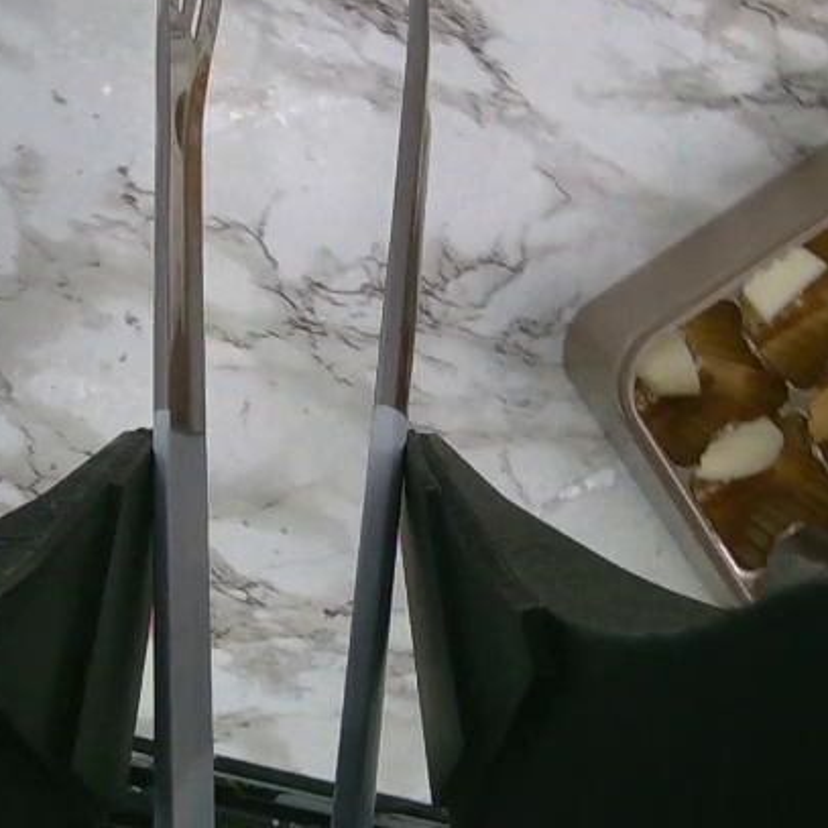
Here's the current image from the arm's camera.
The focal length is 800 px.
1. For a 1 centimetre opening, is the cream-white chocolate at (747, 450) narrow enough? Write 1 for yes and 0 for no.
0
